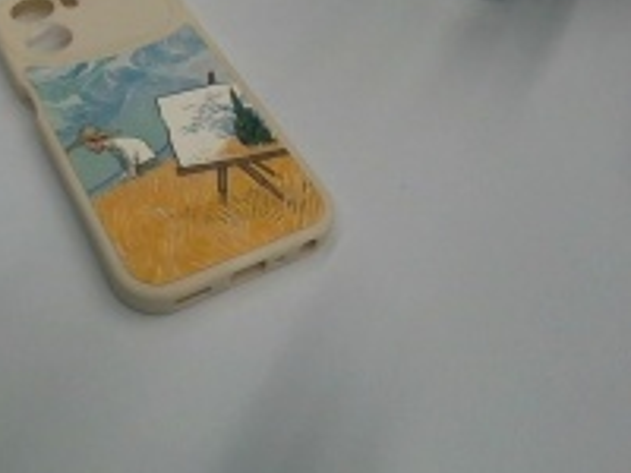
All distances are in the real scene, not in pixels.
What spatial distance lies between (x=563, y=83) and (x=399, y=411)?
18.8cm

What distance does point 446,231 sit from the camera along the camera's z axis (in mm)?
261

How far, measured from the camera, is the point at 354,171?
0.270 meters

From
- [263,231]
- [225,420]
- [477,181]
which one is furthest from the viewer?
[477,181]

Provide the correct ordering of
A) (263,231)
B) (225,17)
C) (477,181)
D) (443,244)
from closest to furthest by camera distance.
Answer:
(263,231), (443,244), (477,181), (225,17)

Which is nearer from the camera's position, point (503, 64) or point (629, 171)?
point (629, 171)

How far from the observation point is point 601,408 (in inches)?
9.07

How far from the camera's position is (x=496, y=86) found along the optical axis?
31.5cm

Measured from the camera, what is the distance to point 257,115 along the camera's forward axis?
0.262 m

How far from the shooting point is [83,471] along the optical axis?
0.188 meters

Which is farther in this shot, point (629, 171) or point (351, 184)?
point (629, 171)

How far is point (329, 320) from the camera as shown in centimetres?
23.0

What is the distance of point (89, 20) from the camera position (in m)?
0.281

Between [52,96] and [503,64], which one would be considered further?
[503,64]

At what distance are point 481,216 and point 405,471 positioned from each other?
0.345ft

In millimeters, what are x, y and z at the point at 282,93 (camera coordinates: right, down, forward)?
(-15, -61, 288)

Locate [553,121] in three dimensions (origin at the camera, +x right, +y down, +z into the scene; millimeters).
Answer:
(103, -51, 308)

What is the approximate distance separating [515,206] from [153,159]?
141 millimetres

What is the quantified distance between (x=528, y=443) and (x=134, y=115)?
0.175 meters

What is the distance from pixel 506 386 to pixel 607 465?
0.117 feet

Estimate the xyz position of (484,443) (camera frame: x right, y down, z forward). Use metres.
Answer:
(0.050, 0.062, 0.216)

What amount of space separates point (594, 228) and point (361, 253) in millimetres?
96

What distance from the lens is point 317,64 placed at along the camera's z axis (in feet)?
0.993
